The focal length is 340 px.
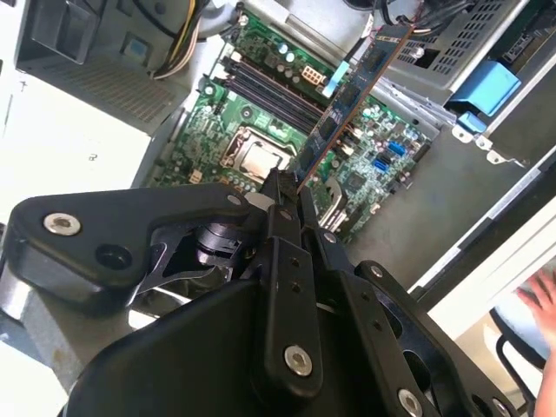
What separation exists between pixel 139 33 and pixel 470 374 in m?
0.37

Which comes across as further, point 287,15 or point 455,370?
point 287,15

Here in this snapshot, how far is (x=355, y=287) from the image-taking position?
92 mm

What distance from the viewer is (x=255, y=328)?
0.238ft

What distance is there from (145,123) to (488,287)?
29.1 cm

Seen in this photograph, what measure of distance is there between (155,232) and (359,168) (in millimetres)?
341

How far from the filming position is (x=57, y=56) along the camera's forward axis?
9.45 inches

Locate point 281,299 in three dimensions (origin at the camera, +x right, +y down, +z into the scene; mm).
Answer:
(1, 20, 75)

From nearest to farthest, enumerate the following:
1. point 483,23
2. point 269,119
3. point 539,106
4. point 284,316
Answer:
point 284,316, point 483,23, point 539,106, point 269,119

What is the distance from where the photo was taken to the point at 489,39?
0.21 m

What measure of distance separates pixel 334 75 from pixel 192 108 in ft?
0.49

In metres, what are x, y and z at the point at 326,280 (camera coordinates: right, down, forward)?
(0.015, 0.021, 0.101)

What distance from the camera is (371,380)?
6.7 cm

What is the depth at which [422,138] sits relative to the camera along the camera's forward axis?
38.2 cm

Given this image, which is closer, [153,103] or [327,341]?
[327,341]

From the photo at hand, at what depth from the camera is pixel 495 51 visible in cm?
21.6

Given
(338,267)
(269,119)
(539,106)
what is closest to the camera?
(338,267)

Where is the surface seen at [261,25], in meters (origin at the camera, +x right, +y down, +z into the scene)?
(-0.015, -0.171, 0.321)

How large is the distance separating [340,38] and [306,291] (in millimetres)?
329

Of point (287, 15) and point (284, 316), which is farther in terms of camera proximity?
point (287, 15)

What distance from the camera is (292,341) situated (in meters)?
0.07

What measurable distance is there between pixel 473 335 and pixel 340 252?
1608mm

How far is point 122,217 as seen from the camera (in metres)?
0.08
